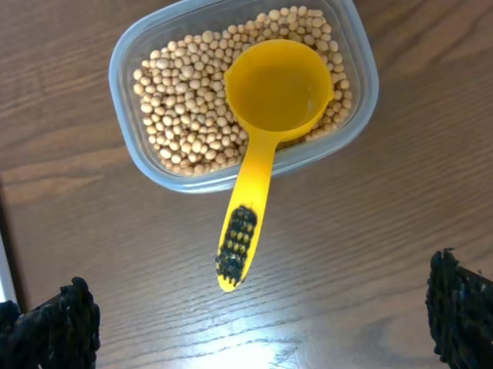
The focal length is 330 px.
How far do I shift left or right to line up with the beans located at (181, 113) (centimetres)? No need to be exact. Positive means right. -5
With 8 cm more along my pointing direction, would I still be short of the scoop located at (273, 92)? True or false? True
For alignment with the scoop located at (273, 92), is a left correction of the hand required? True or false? False
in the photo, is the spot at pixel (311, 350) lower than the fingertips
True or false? True
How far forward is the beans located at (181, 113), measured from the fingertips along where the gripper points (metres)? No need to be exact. 0.15
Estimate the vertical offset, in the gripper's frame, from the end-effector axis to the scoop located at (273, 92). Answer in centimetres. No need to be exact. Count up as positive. 3
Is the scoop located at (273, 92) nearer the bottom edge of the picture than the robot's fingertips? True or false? False
